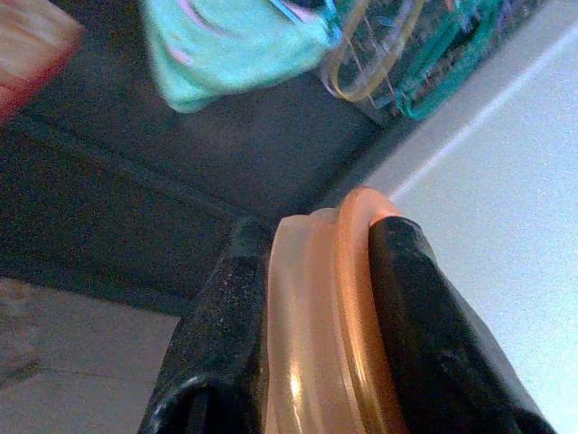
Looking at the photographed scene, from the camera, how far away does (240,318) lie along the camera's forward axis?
63 millimetres

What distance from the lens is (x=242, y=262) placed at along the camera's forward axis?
0.077m

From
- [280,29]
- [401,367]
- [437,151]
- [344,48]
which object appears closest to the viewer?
[401,367]

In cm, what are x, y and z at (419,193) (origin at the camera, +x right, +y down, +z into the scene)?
(24.5, -5.0, 71.2)

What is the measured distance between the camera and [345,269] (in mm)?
75

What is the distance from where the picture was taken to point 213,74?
0.426m

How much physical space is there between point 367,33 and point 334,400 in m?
0.596

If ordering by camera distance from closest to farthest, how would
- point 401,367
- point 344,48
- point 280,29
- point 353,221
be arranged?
point 401,367
point 353,221
point 280,29
point 344,48

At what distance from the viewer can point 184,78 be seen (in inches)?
16.94

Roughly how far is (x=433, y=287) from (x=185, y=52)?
17.18 inches

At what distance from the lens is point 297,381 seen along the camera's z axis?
0.066 metres

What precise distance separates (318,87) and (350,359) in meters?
0.614

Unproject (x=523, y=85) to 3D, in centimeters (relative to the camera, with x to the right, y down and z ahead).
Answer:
(39.8, -23.0, 63.2)

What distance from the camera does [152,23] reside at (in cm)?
42.7

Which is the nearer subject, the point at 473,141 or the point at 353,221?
the point at 353,221

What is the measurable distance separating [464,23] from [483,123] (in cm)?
17.3

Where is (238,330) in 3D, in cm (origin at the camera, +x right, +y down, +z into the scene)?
(-0.9, 1.8, 6.1)

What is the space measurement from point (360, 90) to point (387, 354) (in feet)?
2.065

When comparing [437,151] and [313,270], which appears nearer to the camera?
[313,270]

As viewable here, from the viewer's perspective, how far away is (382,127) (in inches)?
29.30

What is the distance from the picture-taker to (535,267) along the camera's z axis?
52.2 cm
